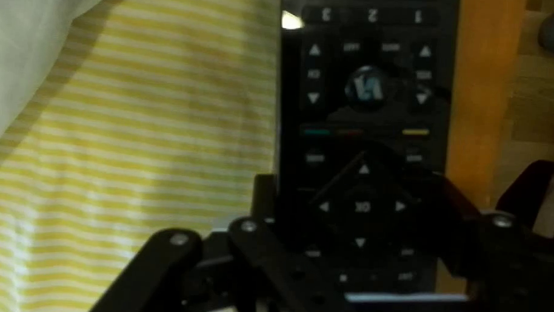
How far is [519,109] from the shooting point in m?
1.24

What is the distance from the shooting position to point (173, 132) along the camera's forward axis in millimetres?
258

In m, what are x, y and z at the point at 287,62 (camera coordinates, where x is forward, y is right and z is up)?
(0.139, 0.003, 0.029)

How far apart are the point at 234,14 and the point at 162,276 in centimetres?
18.7

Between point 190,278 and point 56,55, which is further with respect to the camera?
point 56,55

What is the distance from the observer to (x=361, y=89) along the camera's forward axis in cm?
14.0

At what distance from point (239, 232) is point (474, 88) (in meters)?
0.12

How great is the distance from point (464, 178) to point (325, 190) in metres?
0.07

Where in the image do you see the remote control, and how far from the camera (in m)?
(369,104), 0.141 m

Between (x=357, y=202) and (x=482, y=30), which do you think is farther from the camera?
(x=482, y=30)

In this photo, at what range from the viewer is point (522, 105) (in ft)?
4.06

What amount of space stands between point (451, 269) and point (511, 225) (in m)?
0.03

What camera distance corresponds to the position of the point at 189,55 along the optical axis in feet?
0.82

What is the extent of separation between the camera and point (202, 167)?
266 mm

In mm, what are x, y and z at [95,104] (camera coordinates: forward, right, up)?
(248, -102, 29)

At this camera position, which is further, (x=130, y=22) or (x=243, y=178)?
(x=243, y=178)

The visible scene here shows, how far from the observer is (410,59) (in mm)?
140

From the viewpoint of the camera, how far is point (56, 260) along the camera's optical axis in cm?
25.8
